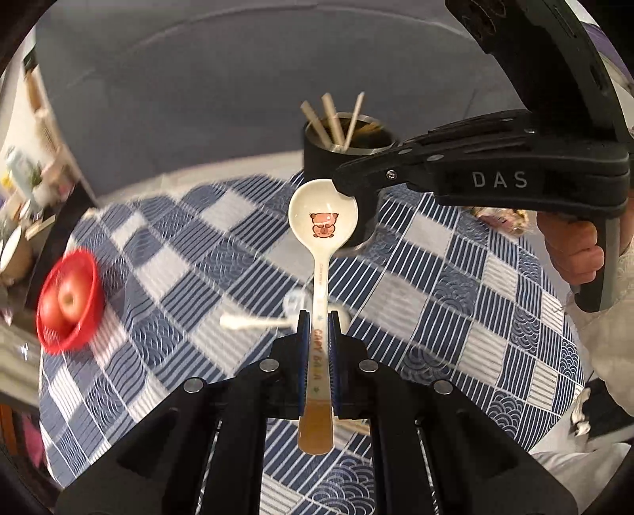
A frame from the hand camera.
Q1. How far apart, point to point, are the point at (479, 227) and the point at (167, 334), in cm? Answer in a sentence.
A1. My estimate is 54.0 centimeters.

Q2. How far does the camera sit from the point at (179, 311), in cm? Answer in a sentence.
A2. I'd say 28.2 centimeters.

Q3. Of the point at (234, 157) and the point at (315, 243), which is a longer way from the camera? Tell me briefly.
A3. Farther: the point at (234, 157)

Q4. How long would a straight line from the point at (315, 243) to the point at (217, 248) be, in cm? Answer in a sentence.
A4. It's about 24.5 centimeters.

